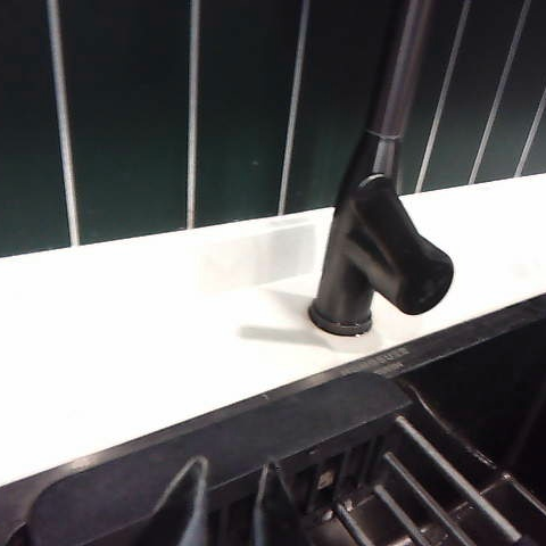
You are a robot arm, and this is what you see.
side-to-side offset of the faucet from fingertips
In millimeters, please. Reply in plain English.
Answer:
Around 62 mm to the right.
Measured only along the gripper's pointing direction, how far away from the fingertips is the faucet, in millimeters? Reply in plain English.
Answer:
Around 209 mm to go.
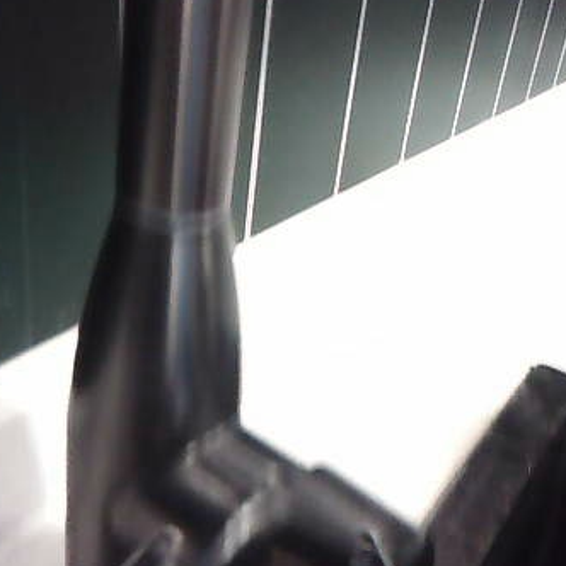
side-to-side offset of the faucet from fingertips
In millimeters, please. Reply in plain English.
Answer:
Around 25 mm to the left.
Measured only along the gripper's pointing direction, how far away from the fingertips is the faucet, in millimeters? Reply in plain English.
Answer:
Around 55 mm to go.
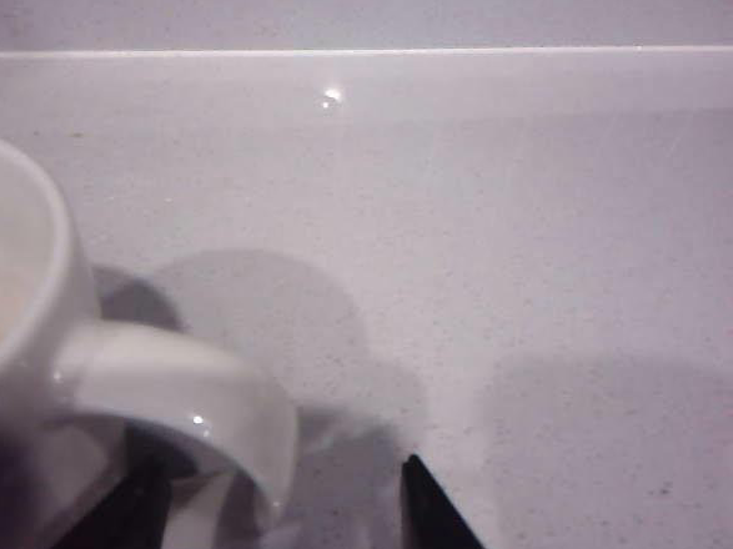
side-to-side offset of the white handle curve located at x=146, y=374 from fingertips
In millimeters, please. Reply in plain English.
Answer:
Around 23 mm to the left.
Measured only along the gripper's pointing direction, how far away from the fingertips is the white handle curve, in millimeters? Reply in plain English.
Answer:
Around 6 mm to go.
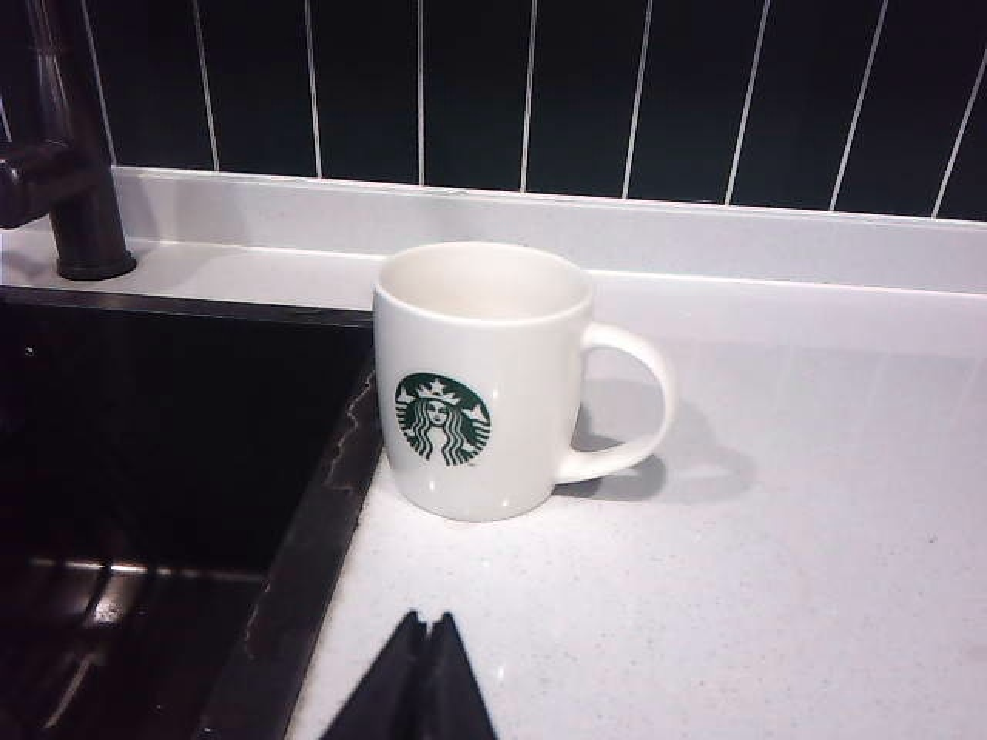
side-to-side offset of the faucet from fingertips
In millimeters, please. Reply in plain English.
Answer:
Around 268 mm to the left.
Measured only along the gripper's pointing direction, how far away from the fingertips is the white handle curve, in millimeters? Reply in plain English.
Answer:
Around 163 mm to go.
